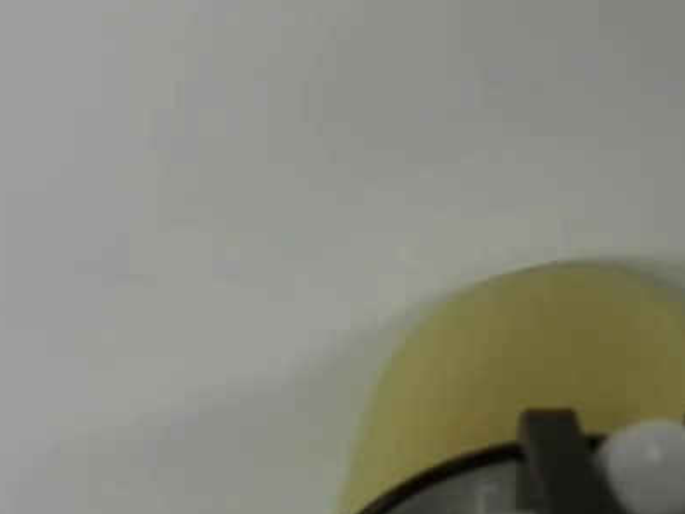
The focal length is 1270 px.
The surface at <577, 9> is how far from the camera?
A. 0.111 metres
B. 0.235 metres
B
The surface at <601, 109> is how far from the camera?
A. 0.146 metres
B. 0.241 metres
B
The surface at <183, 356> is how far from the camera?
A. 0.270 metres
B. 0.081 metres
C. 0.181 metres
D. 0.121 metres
A
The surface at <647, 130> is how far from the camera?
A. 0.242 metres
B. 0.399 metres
A
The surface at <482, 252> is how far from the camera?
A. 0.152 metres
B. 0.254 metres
B
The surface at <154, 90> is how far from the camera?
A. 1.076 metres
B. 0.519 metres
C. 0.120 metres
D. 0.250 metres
D
